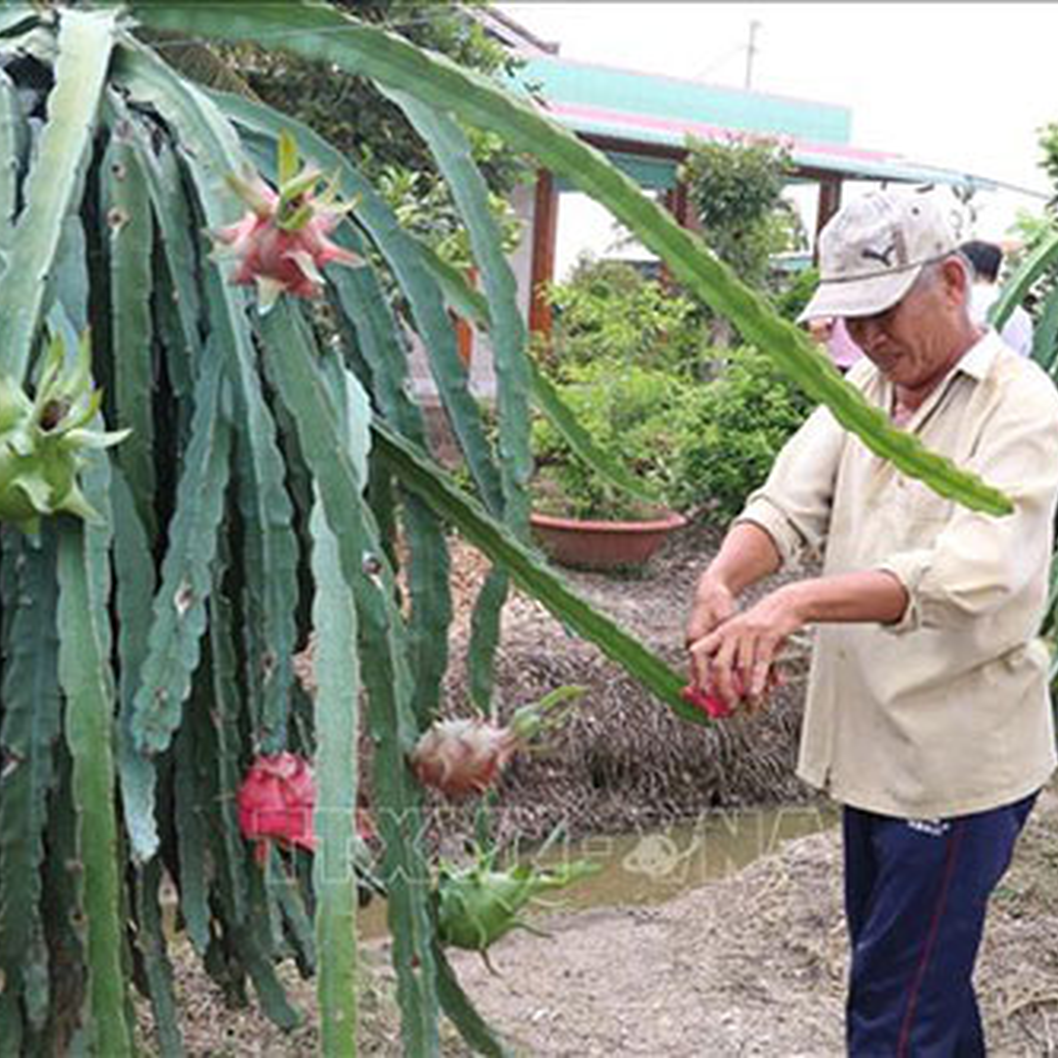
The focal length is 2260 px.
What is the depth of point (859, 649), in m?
3.158
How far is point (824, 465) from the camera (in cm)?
332.2
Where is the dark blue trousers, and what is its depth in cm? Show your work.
Location: (919, 929)
Opposite edges: (897, 1056), (938, 821)
Apparent size = √((938 - 897)² + (1056 - 821)²) = 239 px
True size ≈ 33.5 cm
Distance from the camera = focal length · true size / apparent size = 2260 · 33.5 / 239 = 316.8 cm
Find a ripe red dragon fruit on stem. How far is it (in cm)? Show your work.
Location: (284, 230)
Opposite edges: (268, 306), (293, 141)
Apparent size = √((293 - 268)² + (306 - 141)²) = 167 px
True size ≈ 16.9 cm
Distance from the camera = focal length · true size / apparent size = 2260 · 16.9 / 167 = 228.7 cm
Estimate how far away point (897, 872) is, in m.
3.158
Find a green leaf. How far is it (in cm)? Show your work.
Location: (376, 662)
Opposite edges: (293, 306), (433, 1050)
Apparent size = √((433 - 293)² + (1050 - 306)²) = 757 px
True size ≈ 79.3 cm
Distance from the camera = focal length · true size / apparent size = 2260 · 79.3 / 757 = 236.7 cm
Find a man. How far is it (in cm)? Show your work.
Location: (910, 617)
Opposite edges: (903, 192), (910, 1050)
Apparent size = √((910 - 903)² + (1050 - 192)²) = 858 px
True size ≈ 118.5 cm
Distance from the camera = focal length · true size / apparent size = 2260 · 118.5 / 858 = 312.1 cm
